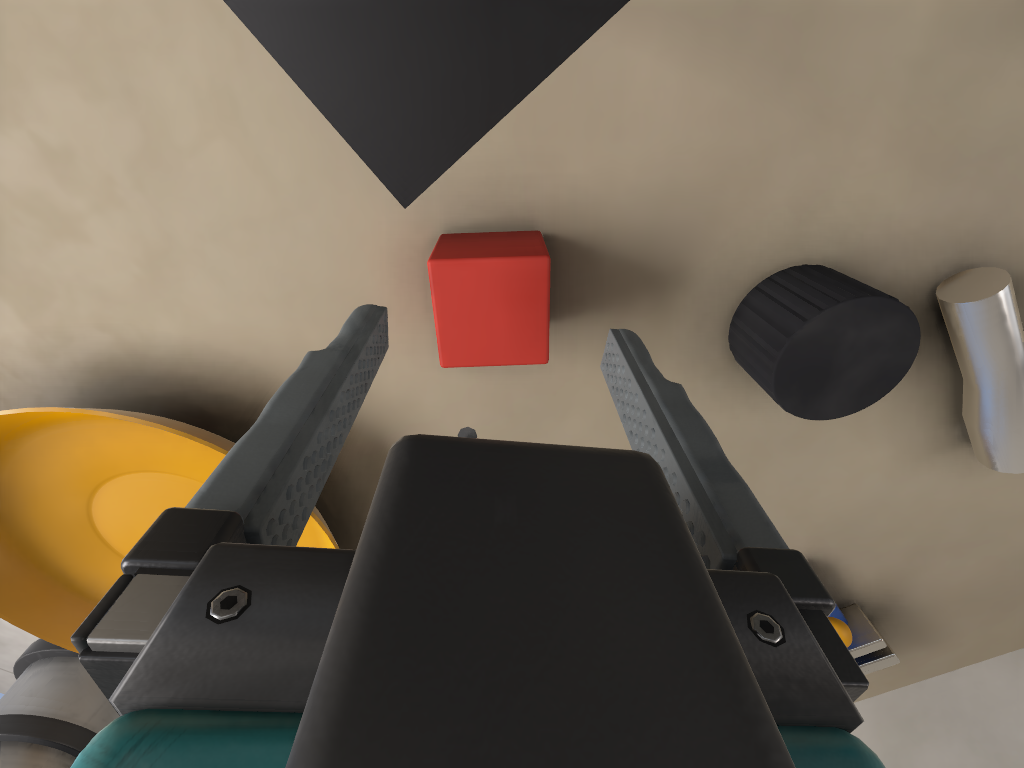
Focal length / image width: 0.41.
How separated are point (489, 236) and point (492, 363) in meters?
0.063

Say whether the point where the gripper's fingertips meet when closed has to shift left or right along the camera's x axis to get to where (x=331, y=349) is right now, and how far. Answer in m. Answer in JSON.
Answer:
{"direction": "left", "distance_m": 0.046}

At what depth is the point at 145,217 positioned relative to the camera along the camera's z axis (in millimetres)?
222

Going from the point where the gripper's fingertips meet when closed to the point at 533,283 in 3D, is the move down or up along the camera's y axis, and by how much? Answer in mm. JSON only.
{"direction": "up", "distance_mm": 26}

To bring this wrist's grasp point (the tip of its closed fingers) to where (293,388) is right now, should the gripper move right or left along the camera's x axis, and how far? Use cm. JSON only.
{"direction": "left", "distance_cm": 4.8}

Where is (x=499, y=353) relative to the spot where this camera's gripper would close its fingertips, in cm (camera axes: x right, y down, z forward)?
(-0.1, 0.3, 4.2)

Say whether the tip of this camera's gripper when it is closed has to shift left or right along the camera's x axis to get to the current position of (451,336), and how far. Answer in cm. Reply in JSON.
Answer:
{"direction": "left", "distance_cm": 2.2}

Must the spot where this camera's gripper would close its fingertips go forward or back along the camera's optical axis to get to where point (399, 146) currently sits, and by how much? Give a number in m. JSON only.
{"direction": "forward", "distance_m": 0.041}

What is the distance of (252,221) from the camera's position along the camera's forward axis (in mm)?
224

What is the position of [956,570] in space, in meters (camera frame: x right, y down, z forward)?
(0.380, 0.159, 0.383)

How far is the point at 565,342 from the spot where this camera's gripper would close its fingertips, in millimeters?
102

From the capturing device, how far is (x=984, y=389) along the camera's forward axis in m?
0.261

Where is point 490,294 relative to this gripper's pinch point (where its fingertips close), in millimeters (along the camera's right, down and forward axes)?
(-4, -22, 27)

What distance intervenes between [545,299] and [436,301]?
4.8 cm

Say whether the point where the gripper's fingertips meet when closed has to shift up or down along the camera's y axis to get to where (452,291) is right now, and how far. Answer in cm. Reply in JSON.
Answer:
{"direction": "up", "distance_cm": 2.3}

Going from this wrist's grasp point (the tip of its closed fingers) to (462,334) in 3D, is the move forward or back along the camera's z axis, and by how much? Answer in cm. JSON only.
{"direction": "forward", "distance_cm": 3.6}

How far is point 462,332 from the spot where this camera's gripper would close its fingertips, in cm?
4.0

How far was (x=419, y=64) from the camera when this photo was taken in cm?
19.3

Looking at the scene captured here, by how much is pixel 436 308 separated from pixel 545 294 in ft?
0.158

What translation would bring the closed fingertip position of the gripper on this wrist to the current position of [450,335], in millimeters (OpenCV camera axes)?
(-23, -5, 36)
